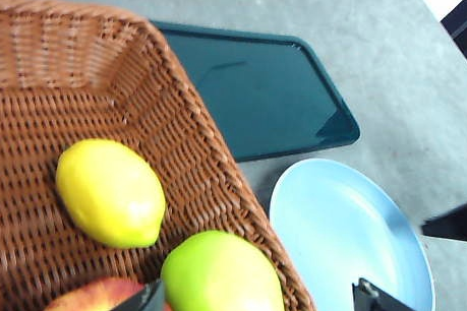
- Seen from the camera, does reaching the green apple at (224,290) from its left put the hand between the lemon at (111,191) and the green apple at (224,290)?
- Yes
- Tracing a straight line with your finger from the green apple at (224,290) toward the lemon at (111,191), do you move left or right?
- Left
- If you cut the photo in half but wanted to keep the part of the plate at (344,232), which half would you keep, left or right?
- Right
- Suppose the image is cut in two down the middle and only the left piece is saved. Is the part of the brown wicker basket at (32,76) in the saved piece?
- Yes
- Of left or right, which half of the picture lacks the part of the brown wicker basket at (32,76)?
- Right
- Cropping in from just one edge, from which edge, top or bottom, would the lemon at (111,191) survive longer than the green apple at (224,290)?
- Bottom
